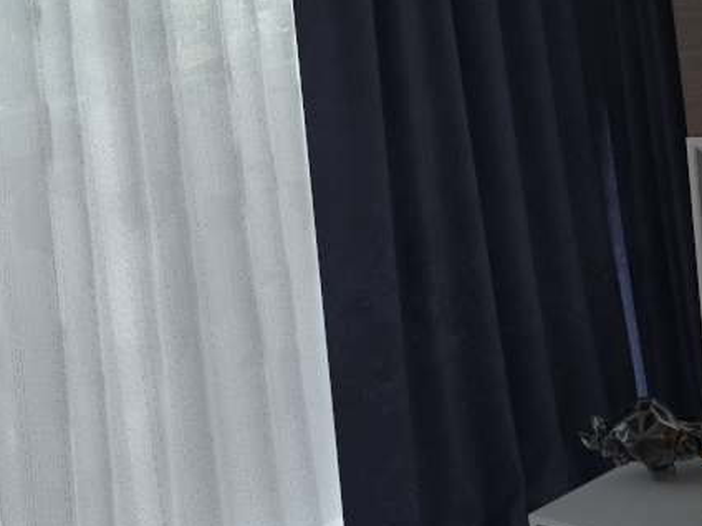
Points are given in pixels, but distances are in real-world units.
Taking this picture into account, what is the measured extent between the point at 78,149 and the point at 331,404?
95cm

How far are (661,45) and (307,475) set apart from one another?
151cm

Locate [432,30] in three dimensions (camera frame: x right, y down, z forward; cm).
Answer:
(21, -58, 364)

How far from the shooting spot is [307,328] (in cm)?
350

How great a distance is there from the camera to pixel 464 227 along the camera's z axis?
3750 mm

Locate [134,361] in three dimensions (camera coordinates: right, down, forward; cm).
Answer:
(-45, 20, 310)

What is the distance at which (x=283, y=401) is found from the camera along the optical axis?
3438mm

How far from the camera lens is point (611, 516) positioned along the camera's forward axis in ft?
9.09

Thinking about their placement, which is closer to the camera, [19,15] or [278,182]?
[19,15]

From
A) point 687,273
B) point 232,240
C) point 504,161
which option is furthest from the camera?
point 687,273

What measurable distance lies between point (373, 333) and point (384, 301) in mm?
79

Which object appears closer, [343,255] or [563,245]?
[343,255]

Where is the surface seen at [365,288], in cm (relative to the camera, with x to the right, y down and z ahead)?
(3, 6, 354)

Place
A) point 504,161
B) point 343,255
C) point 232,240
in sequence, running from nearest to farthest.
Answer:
point 232,240 < point 343,255 < point 504,161

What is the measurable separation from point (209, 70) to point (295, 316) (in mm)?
643

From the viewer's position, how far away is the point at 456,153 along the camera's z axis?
371 centimetres

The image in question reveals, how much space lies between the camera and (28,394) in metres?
2.95

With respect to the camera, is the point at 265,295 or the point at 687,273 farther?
the point at 687,273

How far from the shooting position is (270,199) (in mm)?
3344

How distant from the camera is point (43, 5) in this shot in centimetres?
291

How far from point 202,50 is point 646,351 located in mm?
1784

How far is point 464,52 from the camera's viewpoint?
3788 mm

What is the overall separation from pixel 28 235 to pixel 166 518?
0.68 metres
